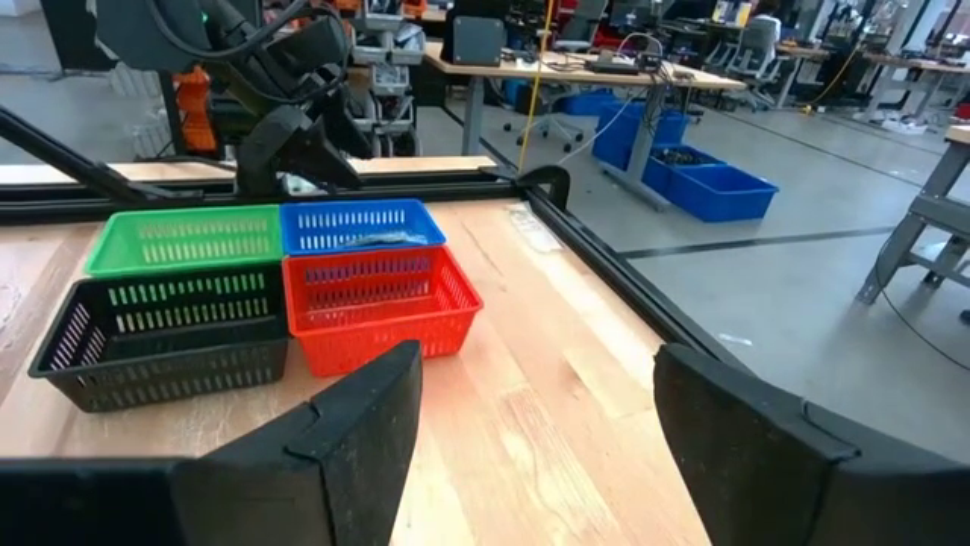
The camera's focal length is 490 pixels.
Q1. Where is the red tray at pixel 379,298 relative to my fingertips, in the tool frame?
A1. left: 0.117 meters, then down: 0.131 meters, then forward: 0.345 meters

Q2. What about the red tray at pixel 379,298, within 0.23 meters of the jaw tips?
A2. no

